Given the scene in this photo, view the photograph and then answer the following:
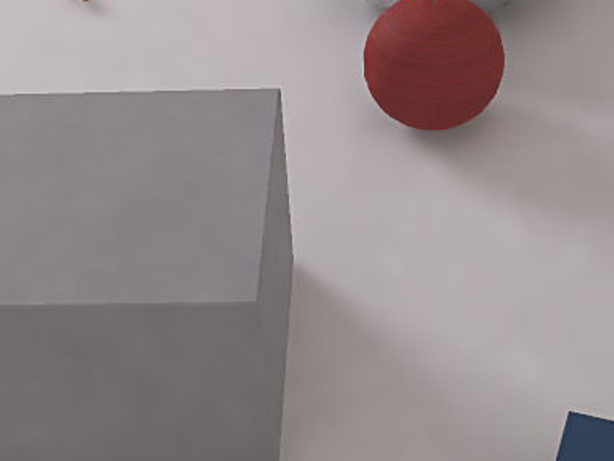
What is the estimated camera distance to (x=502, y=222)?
0.519 meters

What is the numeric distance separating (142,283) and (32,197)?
0.204ft

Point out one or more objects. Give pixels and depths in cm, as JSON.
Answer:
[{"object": "box", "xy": [113, 291], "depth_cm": 36.9}]

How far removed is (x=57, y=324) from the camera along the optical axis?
1.214 feet

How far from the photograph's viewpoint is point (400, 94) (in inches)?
21.46

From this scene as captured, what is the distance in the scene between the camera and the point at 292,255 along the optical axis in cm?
50.3

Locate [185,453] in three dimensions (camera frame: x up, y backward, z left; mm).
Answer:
(-75, -406, 41)

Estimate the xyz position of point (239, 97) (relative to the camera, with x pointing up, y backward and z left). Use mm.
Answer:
(49, -450, 25)

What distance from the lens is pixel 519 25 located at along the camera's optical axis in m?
0.647

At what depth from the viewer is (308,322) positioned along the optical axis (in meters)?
0.477

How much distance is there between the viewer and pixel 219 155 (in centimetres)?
42.2

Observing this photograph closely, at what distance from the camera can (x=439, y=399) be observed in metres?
0.442
